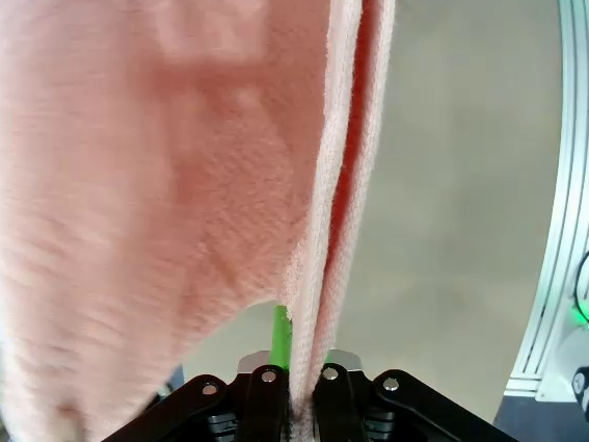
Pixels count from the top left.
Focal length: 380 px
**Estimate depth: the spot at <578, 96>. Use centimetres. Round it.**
Approx. 51 cm

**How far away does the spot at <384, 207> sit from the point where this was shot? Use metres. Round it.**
Approx. 0.52 m

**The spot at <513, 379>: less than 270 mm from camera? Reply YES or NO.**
NO

